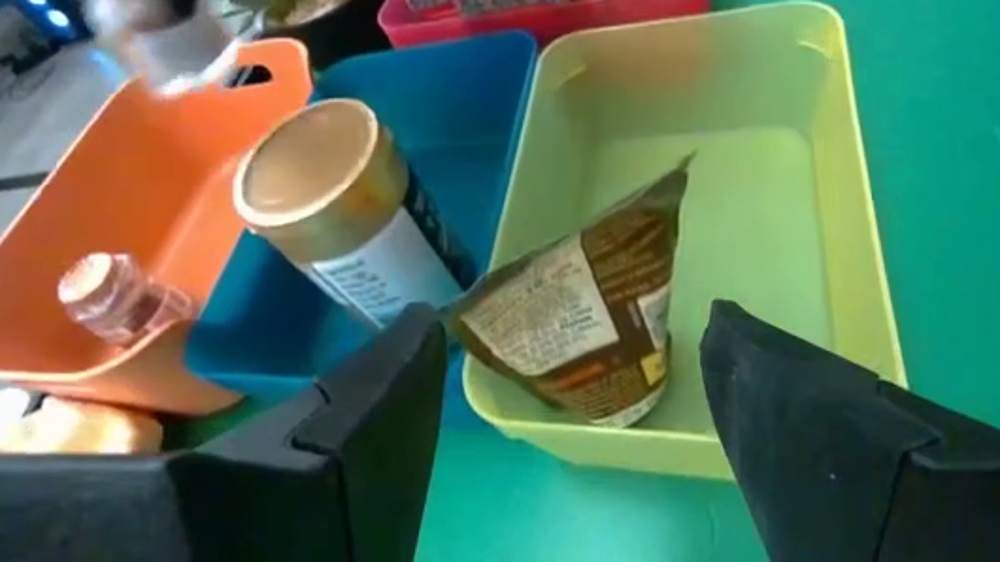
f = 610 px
The Euclidean distance from the gripper fingertips to the tan-topped jar at x=331, y=193 is 13.5 centimetres.
In the gripper frame, the vertical correction needed to align with the blue tray at x=470, y=91 is 1.0 centimetres up.
Relative to the jaws, the side-to-side position of the brown packet at x=587, y=308 is 1.4 centimetres to the right.
Relative to my fingers, the blue tray at x=470, y=91 is on my left.
